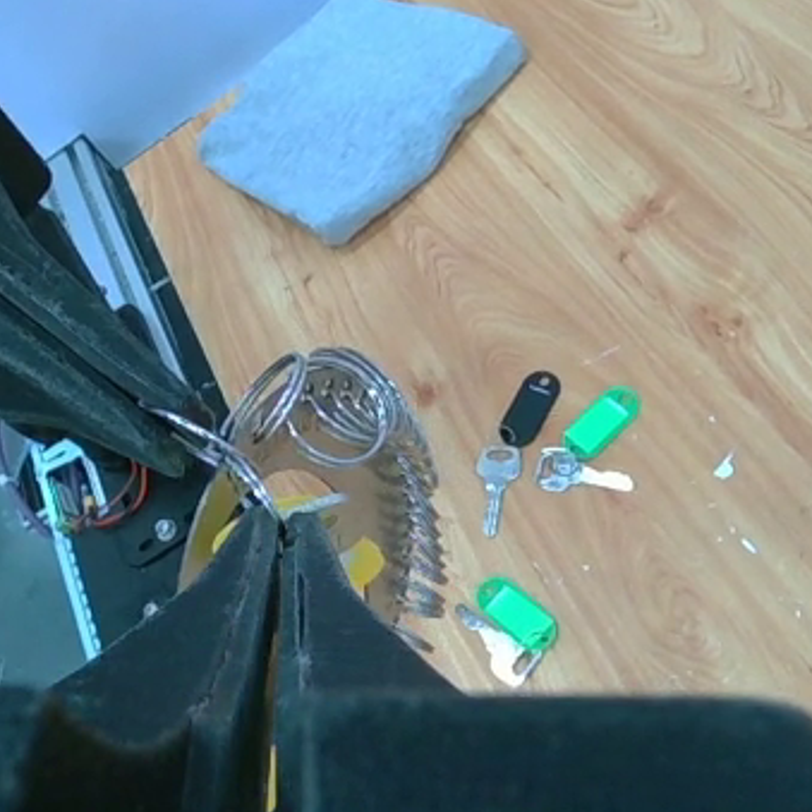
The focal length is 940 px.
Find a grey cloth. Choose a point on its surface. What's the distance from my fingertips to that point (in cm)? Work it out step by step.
Where the fingertips would meet: at (282, 536), depth ≈ 14.9 cm
Grey cloth: at (353, 104), depth ≈ 66.1 cm
Ahead = object depth - fingertip depth = 66.1 - 14.9 = 51.2 cm
Right of the fingertips ≈ 2.8 cm
Down from the fingertips ≈ -23.9 cm
Straight-line distance = √(ahead² + right² + down²) = √(51.2² + 2.8² + (-23.9)²) = 56.6 cm
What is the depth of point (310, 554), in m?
0.12
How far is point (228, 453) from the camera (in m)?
0.16
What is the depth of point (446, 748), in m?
0.03
